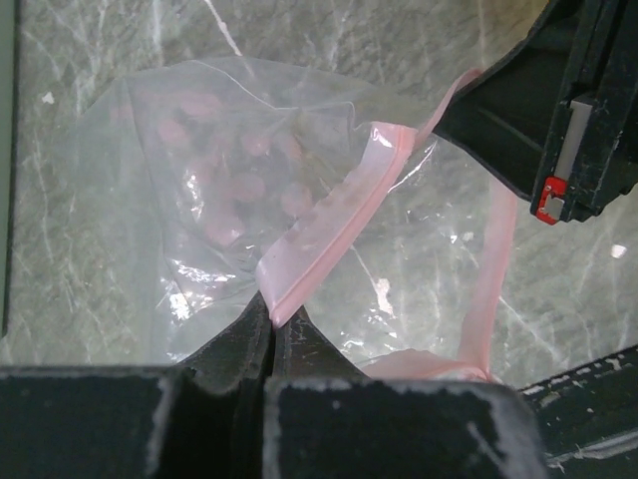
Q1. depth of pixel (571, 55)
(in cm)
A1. 14.8 centimeters.

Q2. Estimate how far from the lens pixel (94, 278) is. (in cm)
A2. 42.2 centimeters.

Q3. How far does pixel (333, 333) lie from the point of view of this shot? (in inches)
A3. 15.1 inches.

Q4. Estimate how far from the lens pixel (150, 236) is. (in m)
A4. 0.401 meters.

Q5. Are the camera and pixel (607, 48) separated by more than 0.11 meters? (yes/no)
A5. Yes.

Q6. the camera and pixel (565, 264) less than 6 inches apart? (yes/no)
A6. No.

